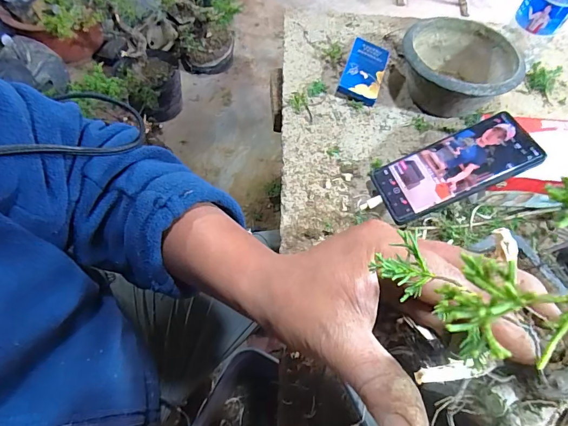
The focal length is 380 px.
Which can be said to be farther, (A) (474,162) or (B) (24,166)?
(A) (474,162)

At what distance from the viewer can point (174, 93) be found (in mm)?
1275

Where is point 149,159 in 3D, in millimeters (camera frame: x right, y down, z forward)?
(-113, -45, 316)

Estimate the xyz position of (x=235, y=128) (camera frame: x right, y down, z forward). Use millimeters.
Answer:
(-174, -303, 1359)

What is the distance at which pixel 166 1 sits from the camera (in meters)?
1.23

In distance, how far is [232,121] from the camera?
1.39 meters

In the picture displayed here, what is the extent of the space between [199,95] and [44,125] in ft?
4.09

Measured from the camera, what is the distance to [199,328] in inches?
20.54

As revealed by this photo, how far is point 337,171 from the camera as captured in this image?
47.3 cm

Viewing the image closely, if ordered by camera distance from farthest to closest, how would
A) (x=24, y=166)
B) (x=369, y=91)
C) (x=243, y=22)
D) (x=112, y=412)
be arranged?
1. (x=243, y=22)
2. (x=369, y=91)
3. (x=112, y=412)
4. (x=24, y=166)

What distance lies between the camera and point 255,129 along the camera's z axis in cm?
134.1

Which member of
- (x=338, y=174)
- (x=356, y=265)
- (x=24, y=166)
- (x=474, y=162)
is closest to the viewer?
(x=356, y=265)

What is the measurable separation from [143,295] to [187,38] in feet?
3.88

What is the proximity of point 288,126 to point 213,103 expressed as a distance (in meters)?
1.01

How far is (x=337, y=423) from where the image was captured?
0.32 metres

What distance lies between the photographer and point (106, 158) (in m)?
0.29

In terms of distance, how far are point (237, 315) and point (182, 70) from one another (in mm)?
1201

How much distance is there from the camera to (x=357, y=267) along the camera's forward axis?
193 mm

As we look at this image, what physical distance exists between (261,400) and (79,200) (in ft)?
2.44

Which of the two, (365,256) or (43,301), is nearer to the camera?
(365,256)

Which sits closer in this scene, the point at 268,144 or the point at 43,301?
the point at 43,301

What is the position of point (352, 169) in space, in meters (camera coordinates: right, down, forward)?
(0.086, -0.054, 0.474)

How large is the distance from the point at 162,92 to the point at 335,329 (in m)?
1.14
